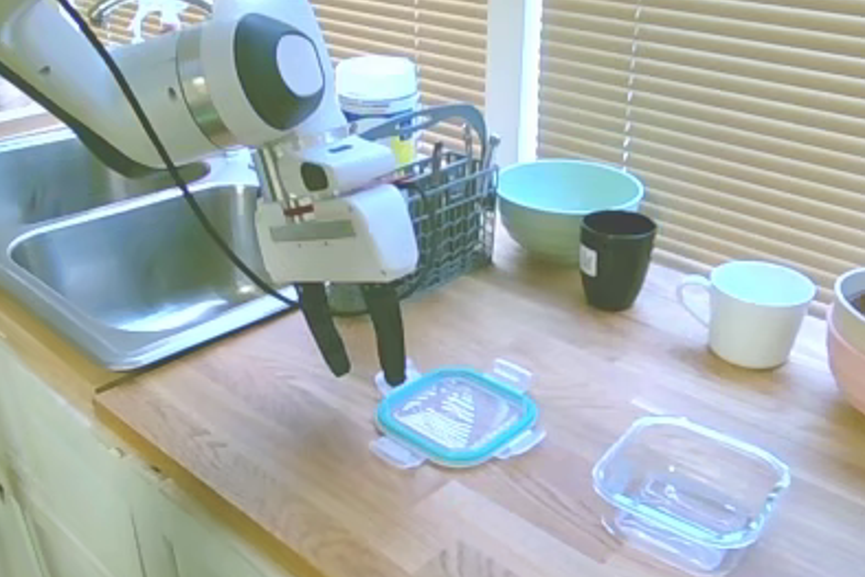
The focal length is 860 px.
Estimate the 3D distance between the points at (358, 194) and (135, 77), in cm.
18.2
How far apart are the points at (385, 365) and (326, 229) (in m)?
0.129
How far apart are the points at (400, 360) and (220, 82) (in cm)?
28.2
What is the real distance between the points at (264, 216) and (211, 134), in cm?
18.0
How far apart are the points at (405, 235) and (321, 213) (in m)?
0.083
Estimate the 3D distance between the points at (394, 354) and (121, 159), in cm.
27.1
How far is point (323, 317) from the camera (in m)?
0.808
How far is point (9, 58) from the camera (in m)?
0.532
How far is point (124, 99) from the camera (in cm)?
61.9
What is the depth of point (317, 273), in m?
0.767
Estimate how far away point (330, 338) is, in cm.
81.4
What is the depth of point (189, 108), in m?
0.609
